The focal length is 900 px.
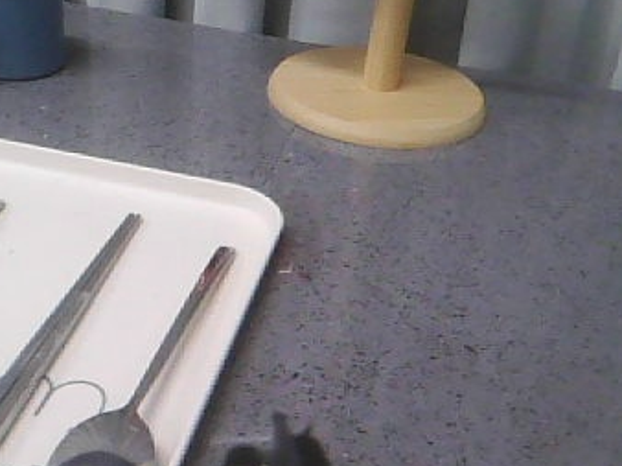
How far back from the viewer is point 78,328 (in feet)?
1.259

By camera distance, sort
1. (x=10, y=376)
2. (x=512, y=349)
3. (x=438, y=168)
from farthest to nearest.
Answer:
1. (x=438, y=168)
2. (x=512, y=349)
3. (x=10, y=376)

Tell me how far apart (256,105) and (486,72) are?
0.648ft

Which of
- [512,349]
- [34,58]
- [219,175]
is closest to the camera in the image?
[512,349]

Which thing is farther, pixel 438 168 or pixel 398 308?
pixel 438 168

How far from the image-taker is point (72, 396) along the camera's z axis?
13.72 inches

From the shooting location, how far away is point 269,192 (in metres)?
0.508

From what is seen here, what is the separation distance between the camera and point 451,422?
36.1 cm

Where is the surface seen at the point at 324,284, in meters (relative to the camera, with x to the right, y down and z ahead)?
(0.007, 0.025, 0.435)

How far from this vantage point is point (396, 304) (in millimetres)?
427

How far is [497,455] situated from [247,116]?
312mm

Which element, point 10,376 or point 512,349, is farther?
point 512,349

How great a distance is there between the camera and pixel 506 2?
68.8cm

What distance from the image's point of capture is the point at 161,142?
54.5cm

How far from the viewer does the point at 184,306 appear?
1.314 feet

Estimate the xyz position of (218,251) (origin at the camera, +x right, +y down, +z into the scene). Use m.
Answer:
(-0.045, 0.009, 0.441)

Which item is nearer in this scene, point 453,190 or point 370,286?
point 370,286

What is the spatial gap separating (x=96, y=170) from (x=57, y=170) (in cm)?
2.2

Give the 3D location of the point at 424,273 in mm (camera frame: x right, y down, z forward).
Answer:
(56, 20, 453)

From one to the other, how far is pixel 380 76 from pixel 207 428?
0.336 m

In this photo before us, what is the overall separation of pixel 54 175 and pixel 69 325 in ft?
0.431

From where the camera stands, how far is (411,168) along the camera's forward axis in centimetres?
55.2
